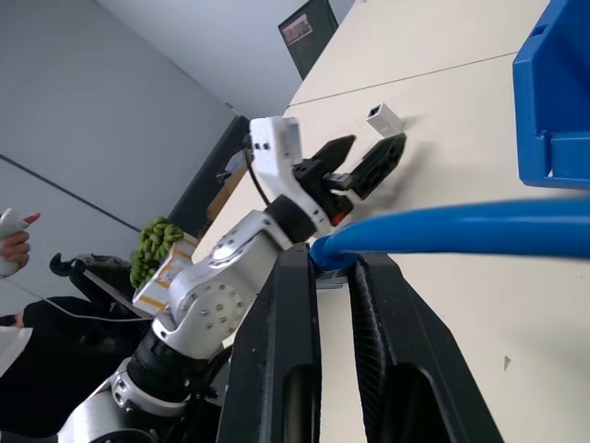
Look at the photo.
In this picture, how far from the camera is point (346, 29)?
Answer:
I'd say 68.8 cm.
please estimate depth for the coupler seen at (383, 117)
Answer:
36.6 cm from the camera.
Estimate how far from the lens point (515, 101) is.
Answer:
Its depth is about 18.2 cm.
